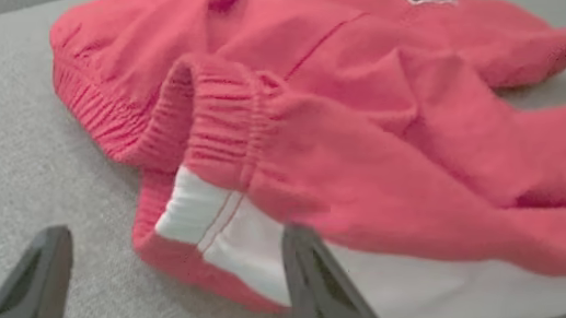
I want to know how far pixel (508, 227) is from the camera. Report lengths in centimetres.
16.5 centimetres.
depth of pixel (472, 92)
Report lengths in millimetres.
206 millimetres.
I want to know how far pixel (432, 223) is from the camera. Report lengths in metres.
0.155 metres.
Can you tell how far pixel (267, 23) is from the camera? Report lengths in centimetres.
19.7 centimetres.
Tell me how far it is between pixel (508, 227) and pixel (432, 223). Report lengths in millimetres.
25 millimetres.
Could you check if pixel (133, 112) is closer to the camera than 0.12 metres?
No.
